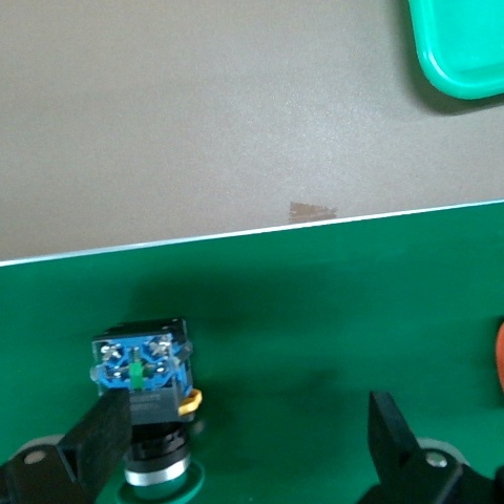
Prompt: If this photo were rotated 90 degrees counterclockwise, would the green tray located at (488, 47) end up nearer the top or bottom?
Response: top

Prompt: Does the left side of the frame lie nearer to the green tray located at (488, 47) than the right side does?
Response: no

